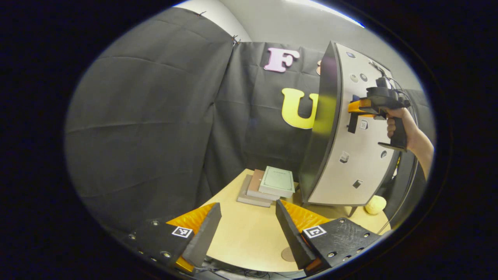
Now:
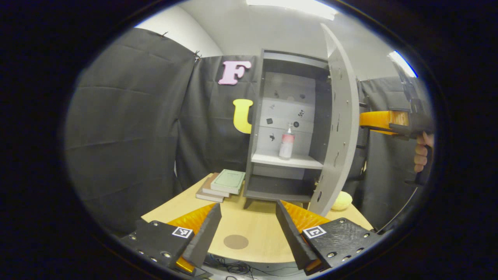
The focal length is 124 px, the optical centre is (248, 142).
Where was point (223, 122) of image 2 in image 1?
[268, 111]
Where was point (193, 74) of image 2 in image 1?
[232, 57]
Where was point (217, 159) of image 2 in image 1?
[256, 153]
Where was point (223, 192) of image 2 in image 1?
[273, 195]
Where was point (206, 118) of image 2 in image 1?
[248, 106]
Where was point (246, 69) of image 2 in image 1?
[294, 58]
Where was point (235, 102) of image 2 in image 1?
[284, 90]
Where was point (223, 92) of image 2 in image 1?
[269, 79]
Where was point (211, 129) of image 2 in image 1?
[254, 119]
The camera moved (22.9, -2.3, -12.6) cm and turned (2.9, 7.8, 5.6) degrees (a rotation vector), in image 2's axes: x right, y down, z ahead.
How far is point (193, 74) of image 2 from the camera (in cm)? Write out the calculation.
Match in image 1: (232, 57)
Lens distortion: too large to triangulate
Depth by eye: about 103.8 cm
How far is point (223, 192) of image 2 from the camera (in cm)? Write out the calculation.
Match in image 1: (273, 195)
Lens distortion: too large to triangulate
Depth by eye: about 68.2 cm
